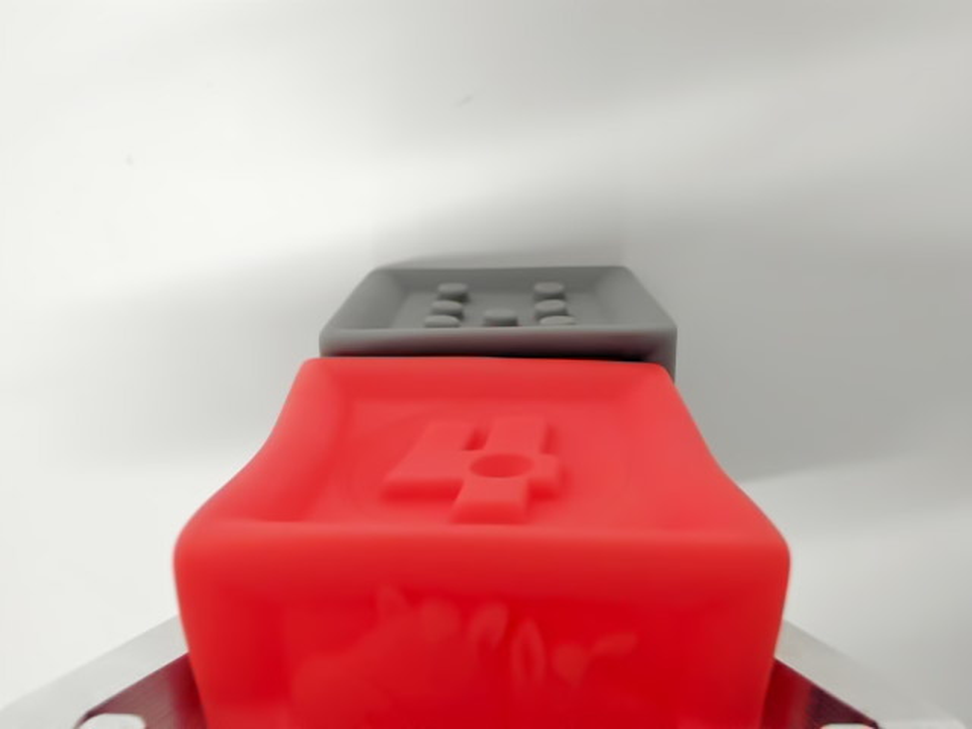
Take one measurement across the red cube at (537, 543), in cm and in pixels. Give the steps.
Physical size ~ 5.5 cm
Edge pixels: (179, 543), (784, 543)
Size in pixels = 784 - 179 = 605 px
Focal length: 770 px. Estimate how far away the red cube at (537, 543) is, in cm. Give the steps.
Distance = focal length * physical size / size in pixels = 770 * 5.5 / 605 = 7.0 cm
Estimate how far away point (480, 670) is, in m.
0.073
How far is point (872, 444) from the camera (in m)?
0.176
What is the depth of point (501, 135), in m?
0.157
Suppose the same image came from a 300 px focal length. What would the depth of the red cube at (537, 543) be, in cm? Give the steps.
Distance = focal length * physical size / size in pixels = 300 * 5.5 / 605 = 2.7 cm
